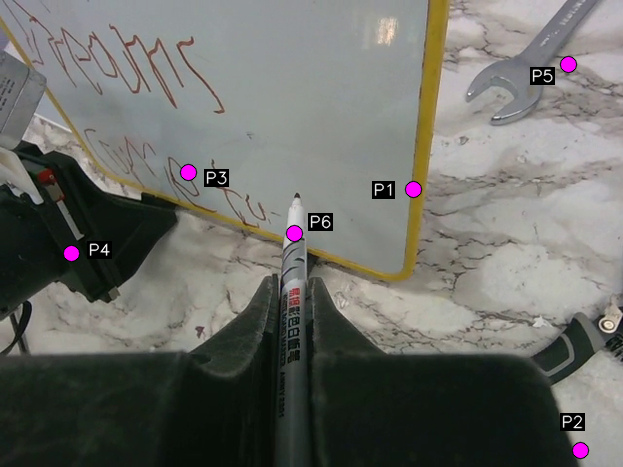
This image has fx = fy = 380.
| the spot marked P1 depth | 175mm. |
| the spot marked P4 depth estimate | 224mm. |
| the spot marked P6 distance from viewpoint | 161mm. |
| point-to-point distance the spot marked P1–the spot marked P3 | 168mm. |
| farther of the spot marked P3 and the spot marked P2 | The spot marked P3. |
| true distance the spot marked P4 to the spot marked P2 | 304mm. |
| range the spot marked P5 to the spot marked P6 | 249mm. |
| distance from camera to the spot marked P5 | 268mm. |
